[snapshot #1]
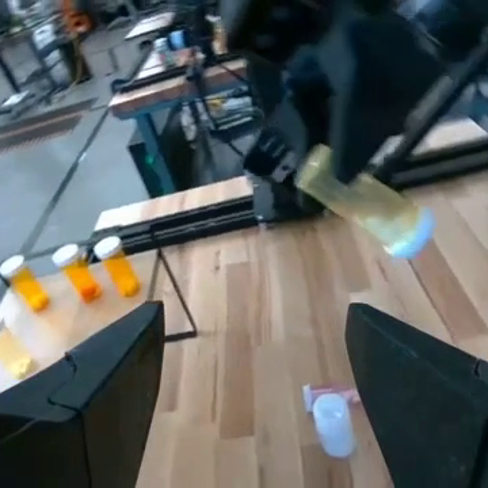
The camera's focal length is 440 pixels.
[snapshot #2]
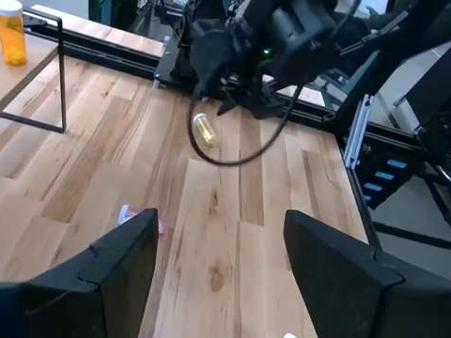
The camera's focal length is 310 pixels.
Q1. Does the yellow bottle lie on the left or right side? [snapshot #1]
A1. Left

